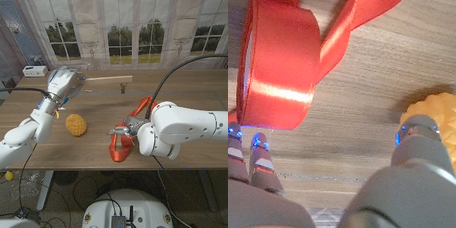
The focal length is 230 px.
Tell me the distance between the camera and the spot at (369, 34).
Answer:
It's 239 mm away.
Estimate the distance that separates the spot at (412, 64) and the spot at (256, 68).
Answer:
approx 195 mm
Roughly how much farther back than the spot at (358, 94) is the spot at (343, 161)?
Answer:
That's about 167 mm.
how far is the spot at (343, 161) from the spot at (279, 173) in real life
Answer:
133 mm
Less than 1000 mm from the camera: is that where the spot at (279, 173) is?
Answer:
yep
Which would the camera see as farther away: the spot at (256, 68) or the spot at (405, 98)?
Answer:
The spot at (405, 98).
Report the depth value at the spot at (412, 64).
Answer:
Its depth is about 287 mm.
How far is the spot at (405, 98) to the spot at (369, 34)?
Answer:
Estimated: 124 mm.
